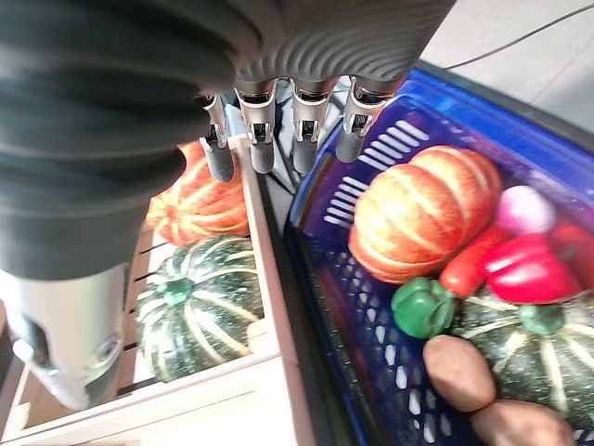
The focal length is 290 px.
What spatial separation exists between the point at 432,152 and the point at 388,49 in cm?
36.3

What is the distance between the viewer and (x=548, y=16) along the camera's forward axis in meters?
0.674

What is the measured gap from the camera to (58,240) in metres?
0.067

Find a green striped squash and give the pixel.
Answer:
(195, 307)

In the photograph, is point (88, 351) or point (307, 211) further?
point (307, 211)

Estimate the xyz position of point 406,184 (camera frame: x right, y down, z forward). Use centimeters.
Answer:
(16.1, -6.9, 38.5)

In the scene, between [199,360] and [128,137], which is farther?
[199,360]

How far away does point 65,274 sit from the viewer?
7.3 cm

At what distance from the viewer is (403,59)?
0.093 meters

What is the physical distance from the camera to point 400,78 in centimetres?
10.4

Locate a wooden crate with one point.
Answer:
(264, 372)

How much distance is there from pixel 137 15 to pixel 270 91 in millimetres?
82

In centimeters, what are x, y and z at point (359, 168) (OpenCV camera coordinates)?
(13.3, -11.8, 50.7)

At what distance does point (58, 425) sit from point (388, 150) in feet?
1.956

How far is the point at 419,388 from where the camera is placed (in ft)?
1.184

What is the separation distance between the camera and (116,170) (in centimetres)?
6.5

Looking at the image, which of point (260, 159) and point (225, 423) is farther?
point (225, 423)

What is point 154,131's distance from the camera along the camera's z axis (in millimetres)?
64

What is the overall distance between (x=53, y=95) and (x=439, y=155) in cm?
42.8
